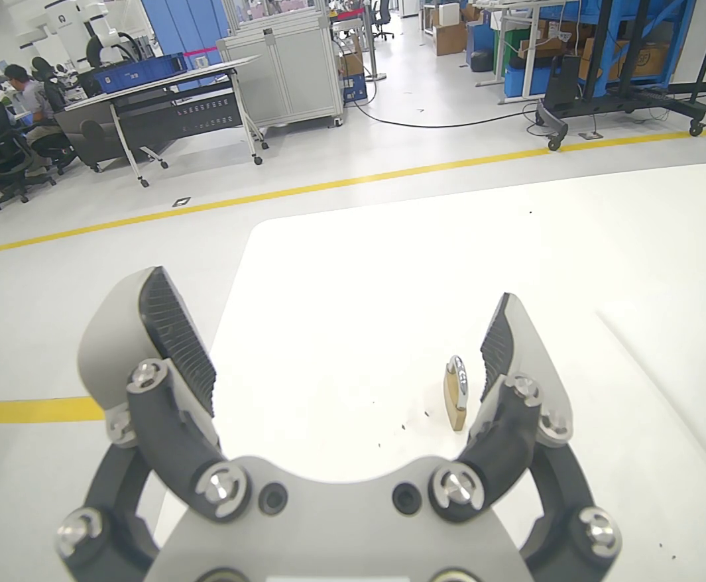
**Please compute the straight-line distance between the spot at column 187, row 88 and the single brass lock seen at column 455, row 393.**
about 9.9 feet

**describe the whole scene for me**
a grey and black two-fingered gripper is open over a white tabletop, with a small brass padlock standing near its right finger. behind the table is a bright workshop or lab with a pale floor marked by yellow lines. there are desks, a cabinet, blue shelving with boxes, and a person sitting at the far left.

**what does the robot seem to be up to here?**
probably getting ready to grasp a padlock

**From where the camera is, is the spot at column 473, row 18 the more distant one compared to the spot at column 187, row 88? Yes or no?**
yes

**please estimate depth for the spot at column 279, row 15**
about 7.6 feet

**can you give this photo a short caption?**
open gripper near a small padlock

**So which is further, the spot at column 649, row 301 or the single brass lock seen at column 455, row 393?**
the spot at column 649, row 301

